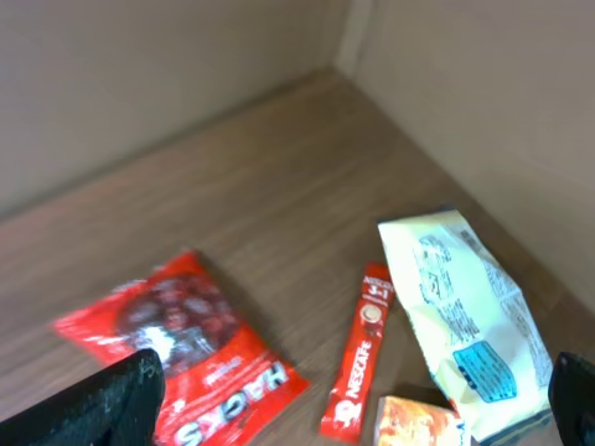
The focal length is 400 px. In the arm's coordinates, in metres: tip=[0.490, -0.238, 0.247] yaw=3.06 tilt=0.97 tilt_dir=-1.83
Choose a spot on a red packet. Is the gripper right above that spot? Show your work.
Red packet: at (342, 419)
Where the gripper would land: (274, 424)
Error right in the image ≈ 0.053 m
Error up in the image ≈ 0.004 m
Image right, in the arm's axes = (cos(yaw), sin(yaw)) = (cos(3.06), sin(3.06)) = (-0.997, 0.082)
Image up, in the arm's axes = (-sin(yaw), cos(yaw)) = (-0.082, -0.997)
Move = error right · image right + error up · image up = 0.053 · (-0.997, 0.082) + 0.004 · (-0.082, -0.997) = (-0.053, 0.000) m
Target = tip + move = (0.490, -0.238) + (-0.053, 0.000) = (0.437, -0.238) m
Length of the move = √((-0.053)² + 0.000²) = 0.053 m
Lined up (within 0.02 m)? 0.053 ≥ 0.02, so no
